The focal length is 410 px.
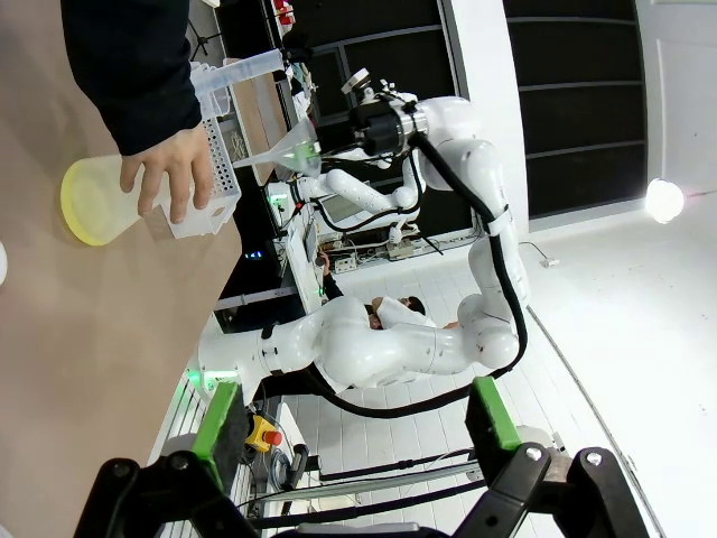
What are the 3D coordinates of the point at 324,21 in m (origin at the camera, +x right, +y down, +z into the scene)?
(-0.381, -2.943, 4.047)

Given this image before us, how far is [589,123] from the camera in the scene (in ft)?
14.85

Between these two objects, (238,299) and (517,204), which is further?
(517,204)

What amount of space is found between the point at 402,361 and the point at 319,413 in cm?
265.3

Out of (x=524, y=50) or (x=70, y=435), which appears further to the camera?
(x=524, y=50)

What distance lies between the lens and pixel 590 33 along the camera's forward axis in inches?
154.78

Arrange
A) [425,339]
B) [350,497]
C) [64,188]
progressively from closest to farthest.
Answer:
[64,188], [425,339], [350,497]

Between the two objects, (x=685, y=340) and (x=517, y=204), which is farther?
(x=517, y=204)

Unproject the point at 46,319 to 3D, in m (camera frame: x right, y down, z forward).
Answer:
(-0.294, 0.041, 0.302)

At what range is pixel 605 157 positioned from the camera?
475.9 centimetres

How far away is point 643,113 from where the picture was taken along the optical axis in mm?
4446

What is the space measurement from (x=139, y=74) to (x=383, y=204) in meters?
1.71

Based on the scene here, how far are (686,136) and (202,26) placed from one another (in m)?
6.07

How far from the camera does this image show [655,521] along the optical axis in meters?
1.68

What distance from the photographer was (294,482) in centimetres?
103.7

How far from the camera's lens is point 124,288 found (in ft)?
1.48

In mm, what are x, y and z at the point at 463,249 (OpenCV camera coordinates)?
(1402, -356, 5236)

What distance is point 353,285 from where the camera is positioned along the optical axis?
5.06 metres

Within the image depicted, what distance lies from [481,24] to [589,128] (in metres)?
2.04

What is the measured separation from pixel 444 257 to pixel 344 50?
2.87m

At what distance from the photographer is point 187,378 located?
2.590ft

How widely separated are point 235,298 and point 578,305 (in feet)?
10.78

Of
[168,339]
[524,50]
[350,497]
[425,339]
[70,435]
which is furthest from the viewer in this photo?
[524,50]
